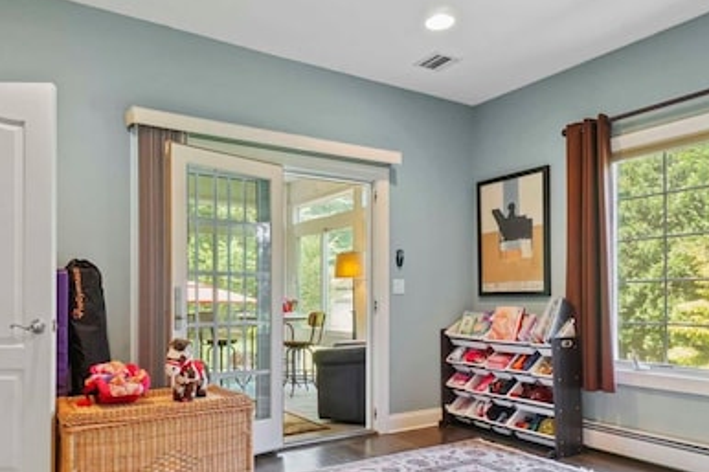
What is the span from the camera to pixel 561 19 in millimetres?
3680

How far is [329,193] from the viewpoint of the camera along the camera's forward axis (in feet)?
26.0

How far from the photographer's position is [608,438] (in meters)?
3.84

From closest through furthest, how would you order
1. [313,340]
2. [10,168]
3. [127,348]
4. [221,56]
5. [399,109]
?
[10,168] → [127,348] → [221,56] → [399,109] → [313,340]

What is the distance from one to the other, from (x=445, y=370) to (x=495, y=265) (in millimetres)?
995

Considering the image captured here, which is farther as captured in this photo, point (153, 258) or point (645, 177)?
point (645, 177)

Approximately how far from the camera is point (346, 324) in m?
7.77

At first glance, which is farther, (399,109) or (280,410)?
(399,109)

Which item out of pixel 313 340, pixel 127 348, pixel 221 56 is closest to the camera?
pixel 127 348

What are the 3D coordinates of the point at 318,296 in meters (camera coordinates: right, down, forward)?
(-0.56, 0.94, 8.26)

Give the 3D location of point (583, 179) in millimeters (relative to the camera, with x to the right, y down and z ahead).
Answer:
(1598, -383, 4069)

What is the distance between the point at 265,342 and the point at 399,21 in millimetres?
2279

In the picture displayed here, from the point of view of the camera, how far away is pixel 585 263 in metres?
3.97

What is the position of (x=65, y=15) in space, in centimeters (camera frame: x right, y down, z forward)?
(-170, -128, 325)

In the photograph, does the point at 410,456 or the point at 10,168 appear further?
the point at 410,456

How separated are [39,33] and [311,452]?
3.10 meters

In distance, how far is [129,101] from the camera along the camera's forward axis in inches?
135

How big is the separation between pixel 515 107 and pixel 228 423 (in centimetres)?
351

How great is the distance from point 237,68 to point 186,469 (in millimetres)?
2642

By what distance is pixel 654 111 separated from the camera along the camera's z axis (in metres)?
3.84

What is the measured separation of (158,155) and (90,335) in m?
1.16

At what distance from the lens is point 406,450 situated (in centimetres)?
376

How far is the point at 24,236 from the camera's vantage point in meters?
2.53
